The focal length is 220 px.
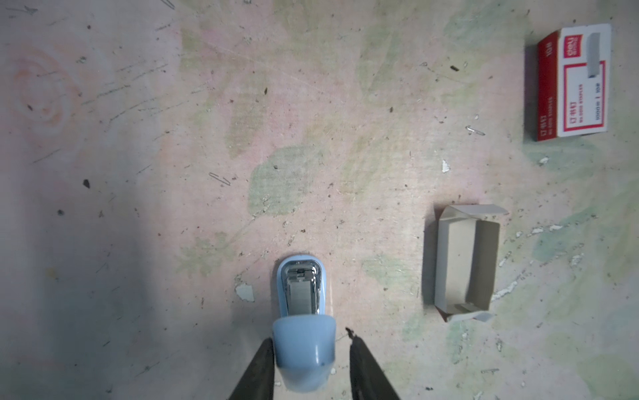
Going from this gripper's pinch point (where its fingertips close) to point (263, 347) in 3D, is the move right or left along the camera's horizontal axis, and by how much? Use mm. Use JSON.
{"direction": "left", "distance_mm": 18}

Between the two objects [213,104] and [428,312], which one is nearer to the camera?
[213,104]

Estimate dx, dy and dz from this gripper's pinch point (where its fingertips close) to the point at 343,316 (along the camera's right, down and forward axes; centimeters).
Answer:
(2.1, 0.8, 4.8)

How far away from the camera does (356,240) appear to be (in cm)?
13.6

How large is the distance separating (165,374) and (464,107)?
9.21 inches

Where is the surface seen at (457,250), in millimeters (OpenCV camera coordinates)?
(90, 19, 138)

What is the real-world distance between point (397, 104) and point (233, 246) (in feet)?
0.396

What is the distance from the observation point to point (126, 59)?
115mm

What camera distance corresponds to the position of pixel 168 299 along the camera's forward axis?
13.2 centimetres

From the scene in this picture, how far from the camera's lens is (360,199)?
13.3cm

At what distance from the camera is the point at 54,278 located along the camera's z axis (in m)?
0.126

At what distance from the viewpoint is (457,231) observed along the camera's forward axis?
5.31 inches

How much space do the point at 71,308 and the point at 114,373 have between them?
0.145 ft

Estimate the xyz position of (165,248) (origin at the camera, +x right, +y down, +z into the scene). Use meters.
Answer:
(-0.083, 0.016, 0.128)

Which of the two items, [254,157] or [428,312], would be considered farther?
[428,312]

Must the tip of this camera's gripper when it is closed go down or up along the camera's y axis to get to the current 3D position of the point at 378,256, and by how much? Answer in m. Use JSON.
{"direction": "up", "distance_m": 0.028}

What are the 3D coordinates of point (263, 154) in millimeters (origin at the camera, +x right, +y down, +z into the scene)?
(-27, -33, 126)

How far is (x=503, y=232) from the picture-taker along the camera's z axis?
14.3 centimetres

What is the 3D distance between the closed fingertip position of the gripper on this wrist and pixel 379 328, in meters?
0.069

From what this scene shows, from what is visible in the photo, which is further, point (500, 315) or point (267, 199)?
point (500, 315)

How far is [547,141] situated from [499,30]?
0.068 metres

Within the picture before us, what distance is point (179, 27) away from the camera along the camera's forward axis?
0.115 m

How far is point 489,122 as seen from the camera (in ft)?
0.436

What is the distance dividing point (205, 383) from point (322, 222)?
0.119 meters

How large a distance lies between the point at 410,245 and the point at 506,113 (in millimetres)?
92
